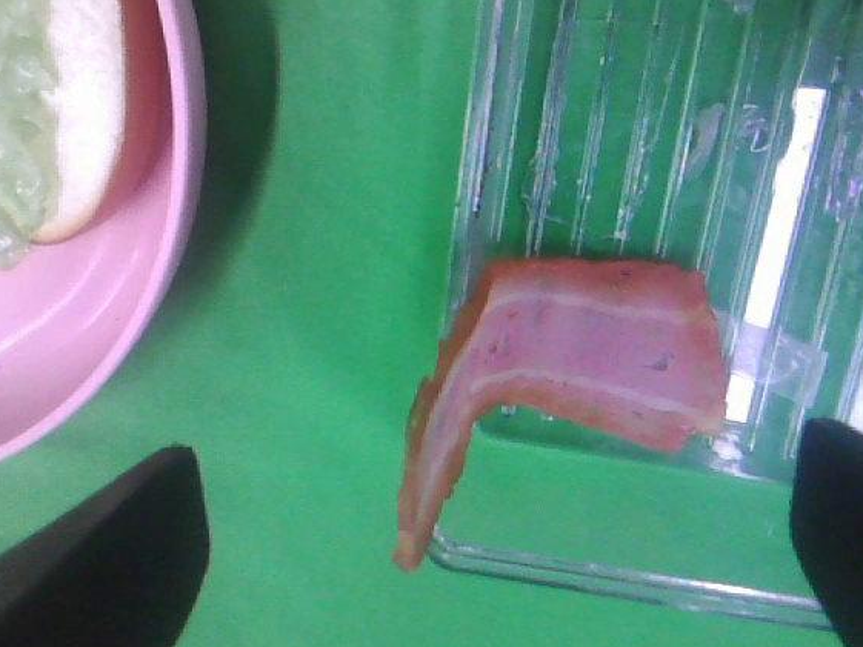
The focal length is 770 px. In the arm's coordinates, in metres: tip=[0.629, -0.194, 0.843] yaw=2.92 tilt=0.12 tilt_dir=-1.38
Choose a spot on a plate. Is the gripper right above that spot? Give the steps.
Plate: pixel (76, 305)
Where the gripper would land: (493, 341)
Gap right in the picture: about -0.110 m
Gap up in the picture: about 0.003 m
Picture right, in the arm's axes = (cos(yaw), sin(yaw)) = (cos(2.92), sin(2.92)) = (-0.976, 0.220)
Picture up, in the arm's axes = (-sin(yaw), cos(yaw)) = (-0.220, -0.976)
Move = gap right * picture right + gap up * picture up = -0.110 * (-0.976, 0.220) + 0.003 * (-0.220, -0.976) = (0.107, -0.027) m
New position = tip + move = (0.629, -0.194) + (0.107, -0.027) = (0.736, -0.221) m
Length of the move = sqrt(0.107^2 + (-0.027)^2) = 0.110 m
Lined up (within 0.02 m)? 0.110 >= 0.02, so no
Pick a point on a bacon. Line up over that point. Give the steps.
Bacon: pixel (605, 346)
Where the gripper would land: (493, 341)
Gap right in the picture: about 0.029 m
Gap up in the picture: about -0.005 m
Picture right, in the arm's axes = (cos(yaw), sin(yaw)) = (cos(2.92), sin(2.92)) = (-0.976, 0.220)
Picture up, in the arm's axes = (-sin(yaw), cos(yaw)) = (-0.220, -0.976)
Move = gap right * picture right + gap up * picture up = 0.029 * (-0.976, 0.220) + (-0.005) * (-0.220, -0.976) = (-0.027, 0.011) m
New position = tip + move = (0.629, -0.194) + (-0.027, 0.011) = (0.602, -0.183) m
Length of the move = sqrt((-0.027)^2 + 0.011^2) = 0.029 m
Lined up to begin with (within 0.02 m)? 0.029 >= 0.02, so no
